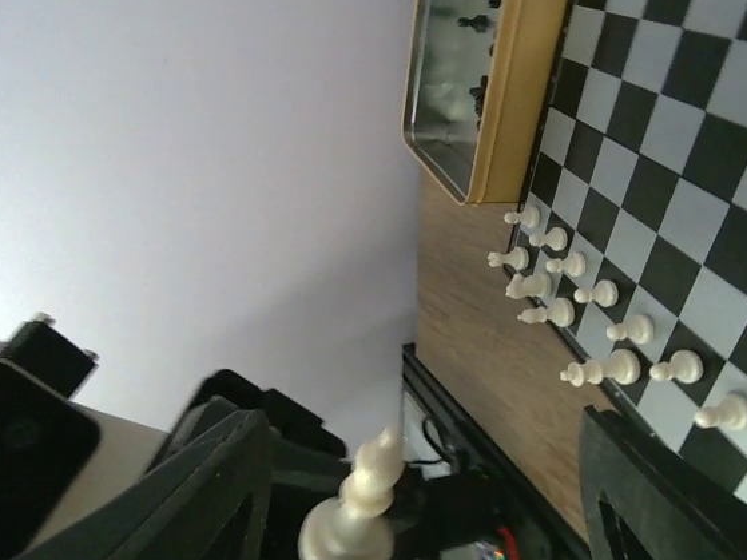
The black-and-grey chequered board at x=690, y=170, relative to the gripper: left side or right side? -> right
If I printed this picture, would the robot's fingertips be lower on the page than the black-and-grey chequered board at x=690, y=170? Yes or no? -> yes
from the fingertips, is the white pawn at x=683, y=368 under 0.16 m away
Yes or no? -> no
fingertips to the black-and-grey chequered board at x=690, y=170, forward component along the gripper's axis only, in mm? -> 173 mm
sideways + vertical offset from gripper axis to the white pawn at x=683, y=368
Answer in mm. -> 127 mm right, then 86 mm down
